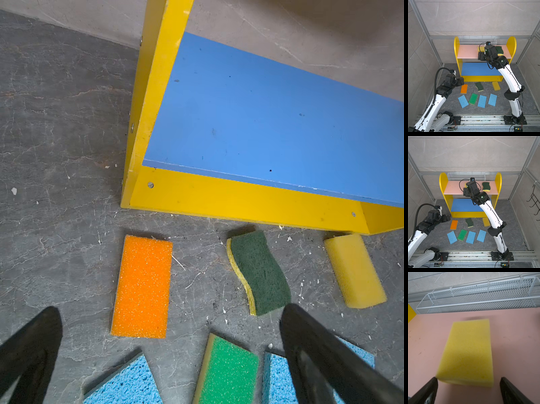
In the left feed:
Measure the width of the orange sponge at pixel (143, 286) from the image. ~2.7 inches
i need the depth for the orange sponge at pixel (143, 286) ~11.7 inches
